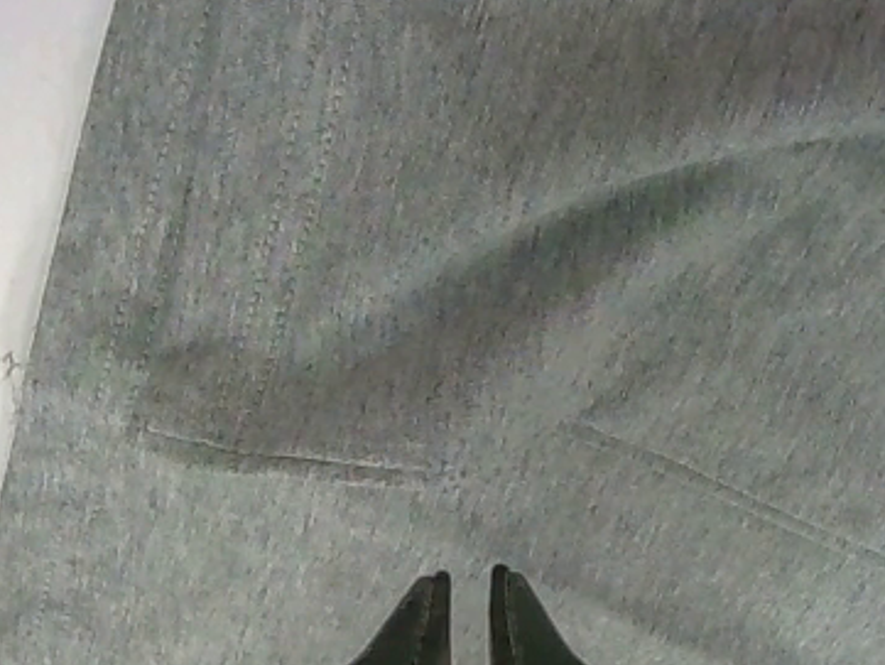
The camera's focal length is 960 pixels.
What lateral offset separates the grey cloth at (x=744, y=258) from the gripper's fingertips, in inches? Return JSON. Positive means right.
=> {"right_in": 2.1}
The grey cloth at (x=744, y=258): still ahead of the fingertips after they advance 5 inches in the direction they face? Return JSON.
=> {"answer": false}
